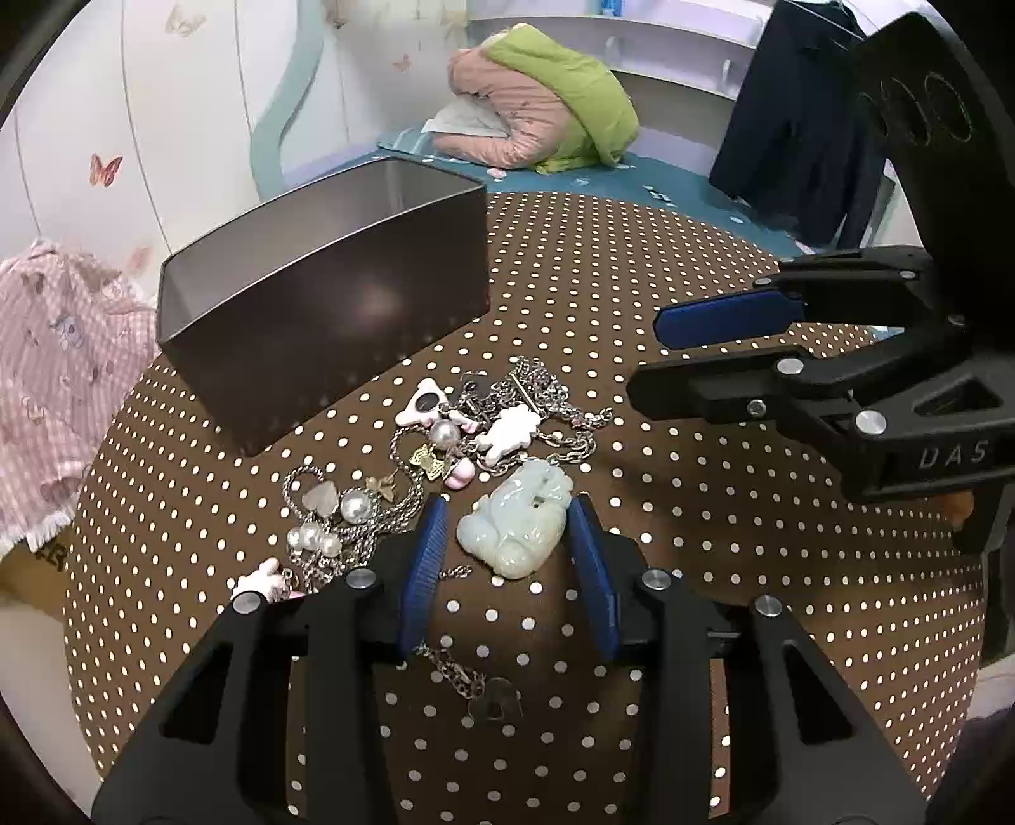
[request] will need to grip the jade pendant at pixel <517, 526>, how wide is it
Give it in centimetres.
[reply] 2.7
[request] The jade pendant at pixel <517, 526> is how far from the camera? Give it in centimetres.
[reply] 11.6
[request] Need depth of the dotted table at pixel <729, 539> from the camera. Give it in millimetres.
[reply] 120
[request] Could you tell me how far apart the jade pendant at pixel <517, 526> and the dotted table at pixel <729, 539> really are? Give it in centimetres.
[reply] 7.9
